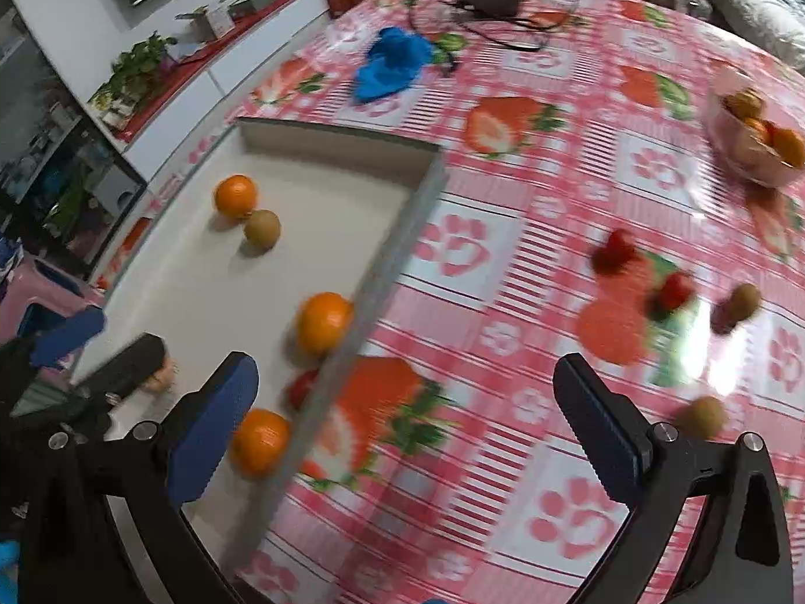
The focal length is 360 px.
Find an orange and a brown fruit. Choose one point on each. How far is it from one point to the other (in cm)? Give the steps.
Orange: pixel (260, 440), depth: about 14.3 cm
Brown fruit: pixel (263, 225), depth: about 22.8 cm
Difference in the image plane: about 11.0 cm
Depth difference = 22.8 - 14.3 = 8.5 cm
Total distance = sqrt(difference in the image plane^2 + depth difference^2) = sqrt(11.0^2 + 8.5^2) = 13.9 cm
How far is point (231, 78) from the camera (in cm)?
142.4
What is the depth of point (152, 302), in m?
0.241
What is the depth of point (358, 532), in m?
0.139
